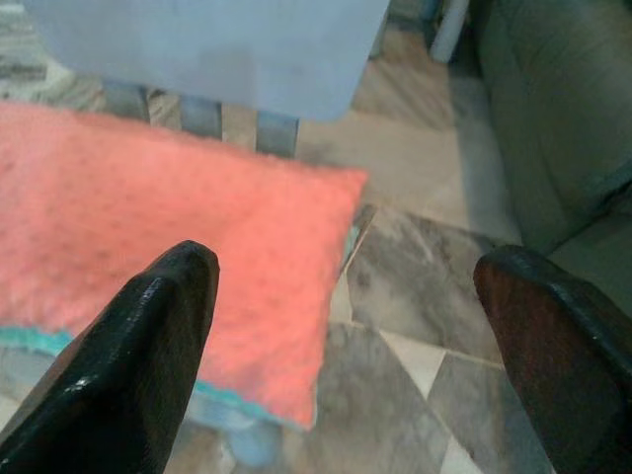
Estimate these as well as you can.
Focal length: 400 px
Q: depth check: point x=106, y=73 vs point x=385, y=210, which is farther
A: Point x=385, y=210.
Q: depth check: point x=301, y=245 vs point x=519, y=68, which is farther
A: Point x=519, y=68.
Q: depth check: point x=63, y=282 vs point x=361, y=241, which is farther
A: Point x=361, y=241.
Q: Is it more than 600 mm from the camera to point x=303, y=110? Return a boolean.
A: False
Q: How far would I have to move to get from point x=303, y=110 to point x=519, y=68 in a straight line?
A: About 749 mm.
